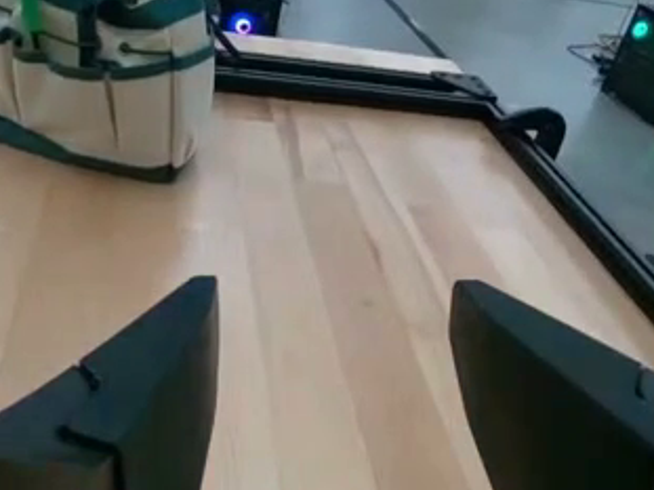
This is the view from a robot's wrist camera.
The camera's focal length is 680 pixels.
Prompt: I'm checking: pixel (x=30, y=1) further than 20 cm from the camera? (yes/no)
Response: Yes.

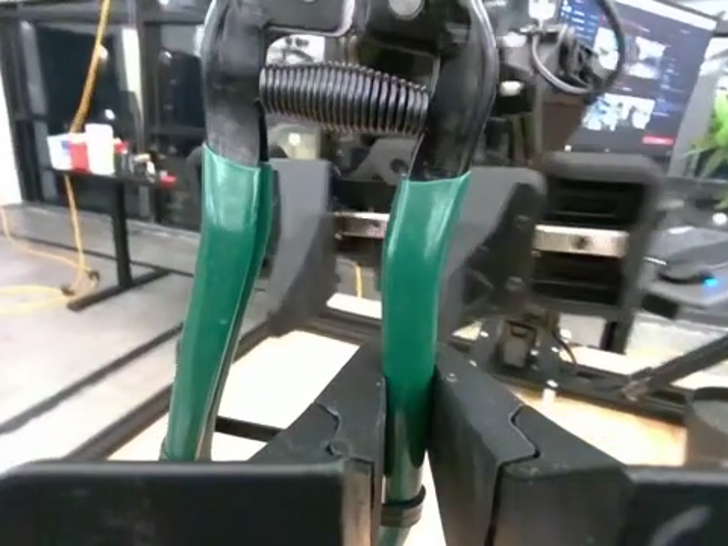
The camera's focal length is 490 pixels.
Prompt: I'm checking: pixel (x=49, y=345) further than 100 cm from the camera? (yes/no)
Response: Yes.

